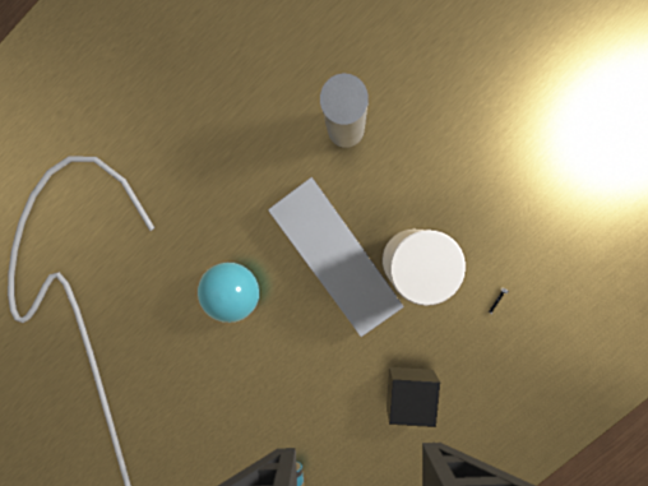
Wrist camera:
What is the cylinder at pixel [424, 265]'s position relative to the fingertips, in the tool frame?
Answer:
right: 5.1 cm; up: 3.2 cm; forward: 20.4 cm
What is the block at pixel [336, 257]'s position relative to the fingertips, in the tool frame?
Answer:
left: 0.1 cm; up: 3.4 cm; forward: 26.1 cm
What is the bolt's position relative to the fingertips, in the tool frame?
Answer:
right: 12.3 cm; up: 0.7 cm; forward: 27.4 cm
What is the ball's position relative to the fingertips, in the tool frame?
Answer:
left: 7.4 cm; up: 1.1 cm; forward: 24.5 cm
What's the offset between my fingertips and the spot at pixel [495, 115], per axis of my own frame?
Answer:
right: 11.3 cm; up: 13.3 cm; forward: 27.8 cm
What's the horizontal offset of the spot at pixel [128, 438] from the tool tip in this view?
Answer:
left: 16.7 cm
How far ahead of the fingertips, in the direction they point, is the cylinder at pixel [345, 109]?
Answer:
roughly 19.4 cm
